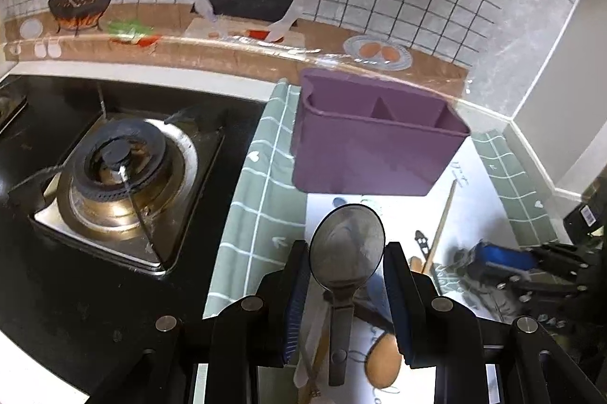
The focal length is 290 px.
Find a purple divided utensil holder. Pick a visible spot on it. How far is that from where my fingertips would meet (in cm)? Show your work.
Where the fingertips would meet: pixel (344, 248), depth ≈ 13.1 cm
Purple divided utensil holder: pixel (363, 136), depth ≈ 27.4 cm
Forward = object depth - fingertip depth = 27.4 - 13.1 = 14.3 cm
Right of the fingertips ≈ 1.8 cm
Down from the fingertips ≈ -7.0 cm
Distance = √(forward² + right² + down²) = √(14.3² + 1.8² + (-7.0)²) = 16.0 cm
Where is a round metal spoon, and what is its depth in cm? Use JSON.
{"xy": [348, 244], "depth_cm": 12.6}
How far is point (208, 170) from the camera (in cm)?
29.1
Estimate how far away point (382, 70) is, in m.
0.47
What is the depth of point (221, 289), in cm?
20.4
